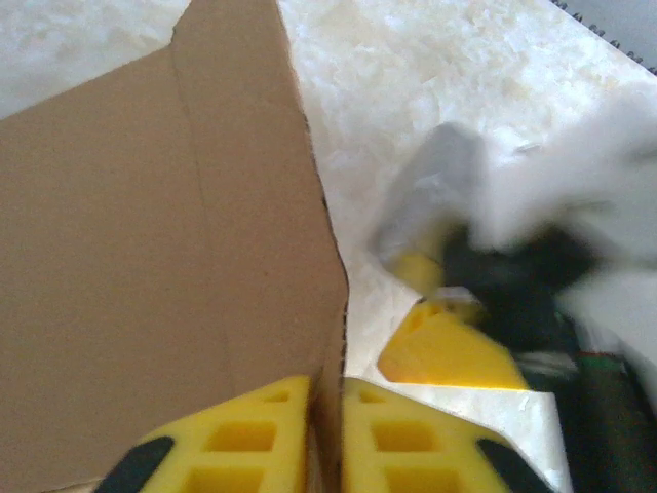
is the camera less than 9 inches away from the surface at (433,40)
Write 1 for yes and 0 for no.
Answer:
0
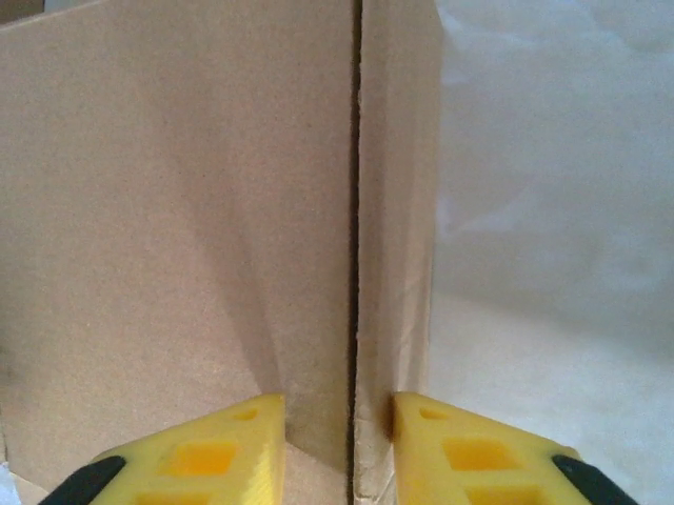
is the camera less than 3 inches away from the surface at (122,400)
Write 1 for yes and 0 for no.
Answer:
0
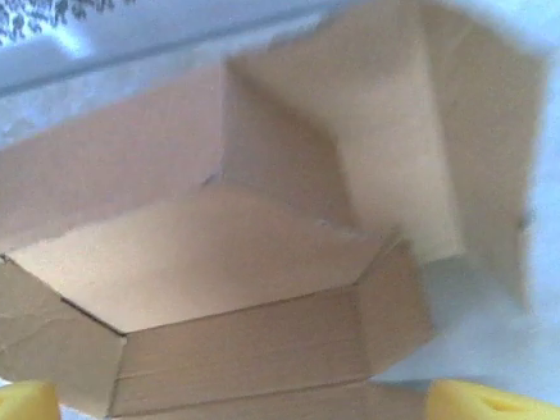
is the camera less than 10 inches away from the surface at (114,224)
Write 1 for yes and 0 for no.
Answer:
1
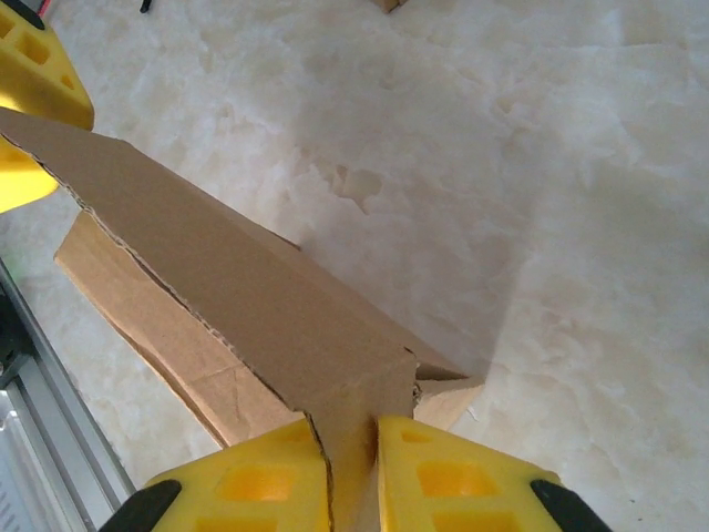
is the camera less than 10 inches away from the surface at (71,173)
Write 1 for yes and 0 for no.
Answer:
1
